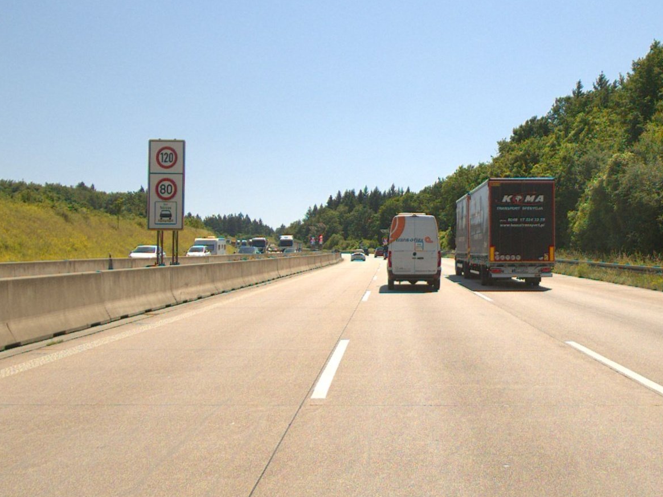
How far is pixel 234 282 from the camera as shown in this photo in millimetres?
35588

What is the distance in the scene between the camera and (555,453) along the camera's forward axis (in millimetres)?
6764

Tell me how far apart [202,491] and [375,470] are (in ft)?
4.05

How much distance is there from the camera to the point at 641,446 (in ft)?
23.3

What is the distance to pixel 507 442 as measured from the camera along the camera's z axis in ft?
24.0

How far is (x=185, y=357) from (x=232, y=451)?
20.7 ft

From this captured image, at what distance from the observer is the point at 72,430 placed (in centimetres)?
801

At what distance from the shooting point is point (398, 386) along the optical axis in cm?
1030

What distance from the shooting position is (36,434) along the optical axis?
792cm

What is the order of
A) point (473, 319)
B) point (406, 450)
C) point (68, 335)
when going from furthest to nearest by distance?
point (473, 319) → point (68, 335) → point (406, 450)

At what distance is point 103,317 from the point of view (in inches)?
753

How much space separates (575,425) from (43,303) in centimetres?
1090

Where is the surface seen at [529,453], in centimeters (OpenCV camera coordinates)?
(149, 148, 685)

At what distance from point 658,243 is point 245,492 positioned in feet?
152

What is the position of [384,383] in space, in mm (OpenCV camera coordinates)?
(603, 1478, 10552)

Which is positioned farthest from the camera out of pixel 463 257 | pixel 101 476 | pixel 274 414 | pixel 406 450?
pixel 463 257

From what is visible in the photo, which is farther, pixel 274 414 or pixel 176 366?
pixel 176 366

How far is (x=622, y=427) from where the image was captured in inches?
304

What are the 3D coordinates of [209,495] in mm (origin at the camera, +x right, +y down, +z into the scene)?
(-756, 1465, 5838)

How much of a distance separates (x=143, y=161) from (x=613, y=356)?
71.6 ft

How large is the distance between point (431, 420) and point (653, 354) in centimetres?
641

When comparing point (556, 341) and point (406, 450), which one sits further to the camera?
point (556, 341)

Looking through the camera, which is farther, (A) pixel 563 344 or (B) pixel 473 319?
(B) pixel 473 319
